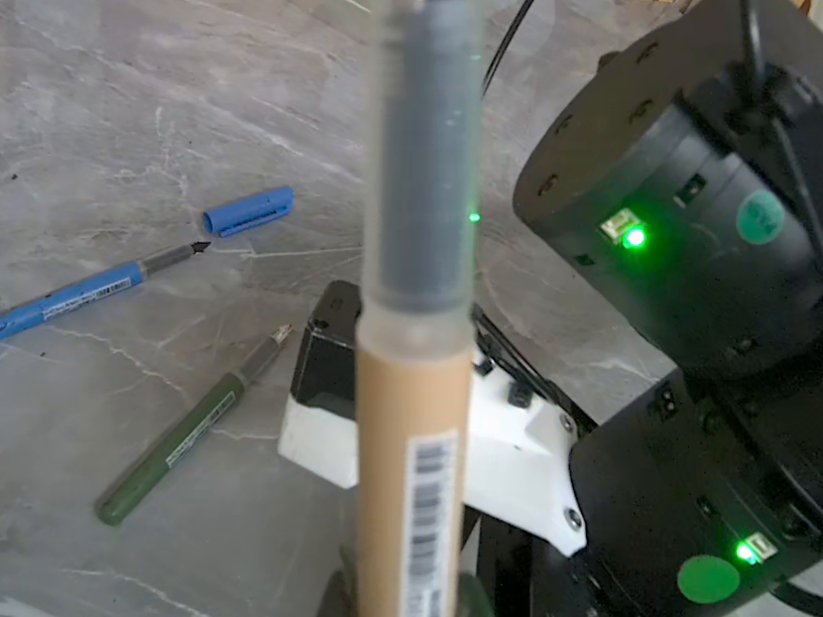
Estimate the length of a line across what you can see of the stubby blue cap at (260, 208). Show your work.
Real size ≈ 5.7 cm
Edge pixels: (204, 228), (293, 197)
Apparent size = sqrt((293 - 204)^2 + (228 - 197)^2) = 94 px
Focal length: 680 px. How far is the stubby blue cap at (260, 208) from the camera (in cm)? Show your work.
Distance from the camera = focal length * real size / apparent size = 680 * 5.7 / 94 = 41.2 cm
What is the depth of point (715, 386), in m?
0.175
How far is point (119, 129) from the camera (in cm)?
42.4
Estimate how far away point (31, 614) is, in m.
0.255
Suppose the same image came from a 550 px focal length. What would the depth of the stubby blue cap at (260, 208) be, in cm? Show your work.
Distance from the camera = focal length * real size / apparent size = 550 * 5.7 / 94 = 33.4 cm
